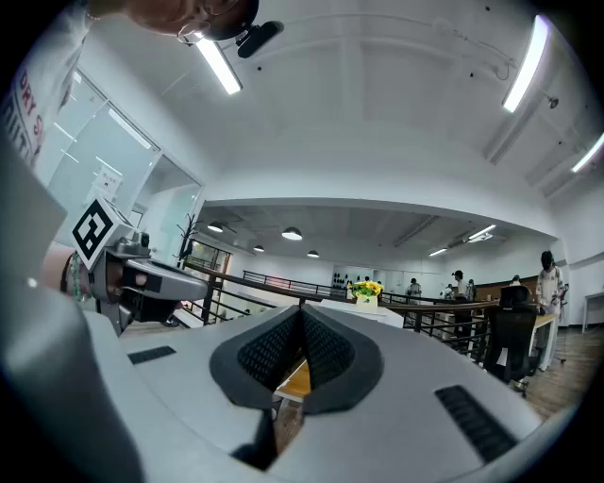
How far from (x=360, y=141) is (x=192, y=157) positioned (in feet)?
9.236

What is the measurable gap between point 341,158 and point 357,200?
2.427ft

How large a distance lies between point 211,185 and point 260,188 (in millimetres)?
1173

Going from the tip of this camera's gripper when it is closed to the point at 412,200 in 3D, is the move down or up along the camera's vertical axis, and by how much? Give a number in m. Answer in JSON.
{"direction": "up", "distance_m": 0.517}

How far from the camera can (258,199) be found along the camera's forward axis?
6.635 feet

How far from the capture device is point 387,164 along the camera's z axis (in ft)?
5.469

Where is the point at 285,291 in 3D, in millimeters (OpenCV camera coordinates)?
(-194, 580, 1504)

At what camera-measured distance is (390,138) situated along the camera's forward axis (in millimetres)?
1776

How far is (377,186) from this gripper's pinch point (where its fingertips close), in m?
1.895

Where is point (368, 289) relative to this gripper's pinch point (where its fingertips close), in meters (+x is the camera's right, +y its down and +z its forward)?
(0.379, 0.232, 0.640)

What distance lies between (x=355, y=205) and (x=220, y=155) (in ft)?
9.345

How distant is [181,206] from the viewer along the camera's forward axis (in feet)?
6.611

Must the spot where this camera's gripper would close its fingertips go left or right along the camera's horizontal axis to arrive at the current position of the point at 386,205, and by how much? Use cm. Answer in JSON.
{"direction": "right", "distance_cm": 102.2}

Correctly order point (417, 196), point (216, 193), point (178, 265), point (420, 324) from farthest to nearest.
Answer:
1. point (216, 193)
2. point (178, 265)
3. point (417, 196)
4. point (420, 324)

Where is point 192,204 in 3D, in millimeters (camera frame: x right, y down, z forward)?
(-1848, -588, 2012)

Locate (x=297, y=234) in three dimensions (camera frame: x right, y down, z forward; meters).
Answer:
(-0.134, -0.119, 3.513)

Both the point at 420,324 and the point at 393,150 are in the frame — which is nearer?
the point at 420,324

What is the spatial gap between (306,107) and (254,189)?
162.7cm

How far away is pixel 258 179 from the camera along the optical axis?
7.038 feet

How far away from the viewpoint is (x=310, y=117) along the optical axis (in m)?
2.007

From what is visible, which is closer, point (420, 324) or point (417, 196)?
point (420, 324)

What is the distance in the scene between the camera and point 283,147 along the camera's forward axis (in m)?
2.264

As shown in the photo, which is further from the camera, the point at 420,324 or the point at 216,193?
the point at 216,193

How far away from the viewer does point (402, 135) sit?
1.736 meters

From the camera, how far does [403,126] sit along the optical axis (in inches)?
69.55

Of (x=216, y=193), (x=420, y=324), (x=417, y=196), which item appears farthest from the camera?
(x=216, y=193)

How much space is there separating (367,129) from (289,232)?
2680mm
